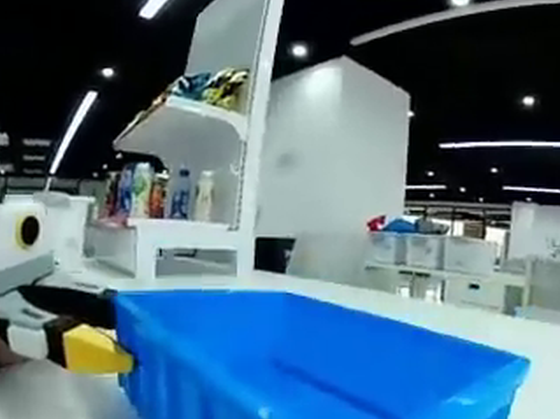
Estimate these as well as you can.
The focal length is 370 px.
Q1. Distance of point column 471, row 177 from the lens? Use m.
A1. 5.459 meters.

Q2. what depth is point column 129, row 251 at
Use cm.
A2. 102.7 centimeters.

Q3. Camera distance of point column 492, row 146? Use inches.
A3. 184.9 inches.

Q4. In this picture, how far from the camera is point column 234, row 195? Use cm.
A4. 121.8 centimeters.

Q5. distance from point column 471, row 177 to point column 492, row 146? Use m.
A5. 0.876 meters.

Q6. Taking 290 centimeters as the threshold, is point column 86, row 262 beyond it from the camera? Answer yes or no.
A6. No.

